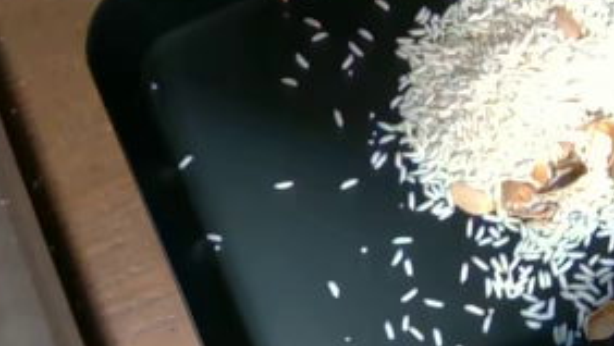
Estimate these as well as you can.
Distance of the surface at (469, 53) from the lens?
about 265 millimeters

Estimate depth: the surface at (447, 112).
about 263 millimeters

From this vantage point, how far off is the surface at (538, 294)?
about 258 millimeters

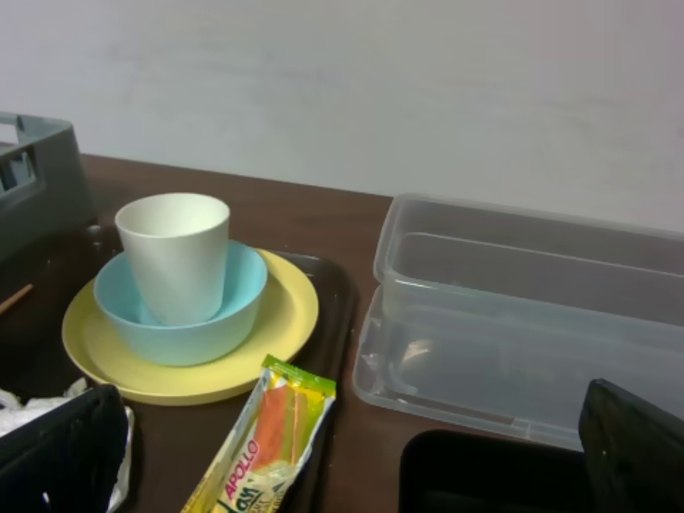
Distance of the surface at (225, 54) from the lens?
about 560 millimeters

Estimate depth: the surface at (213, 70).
about 572 millimeters

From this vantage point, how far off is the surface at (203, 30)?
about 552 millimeters

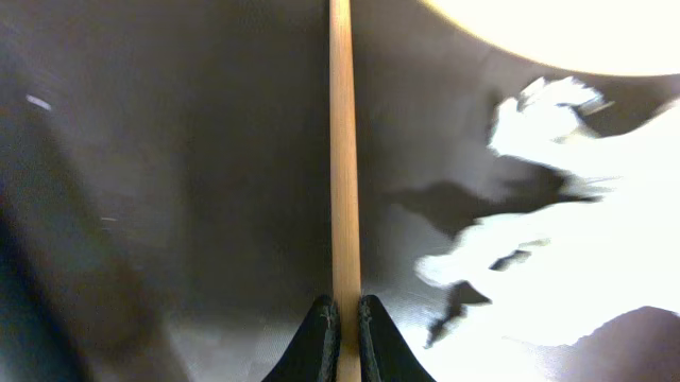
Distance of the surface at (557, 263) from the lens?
about 101 millimeters

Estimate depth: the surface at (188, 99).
about 104 millimeters

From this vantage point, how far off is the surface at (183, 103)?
about 105 millimeters

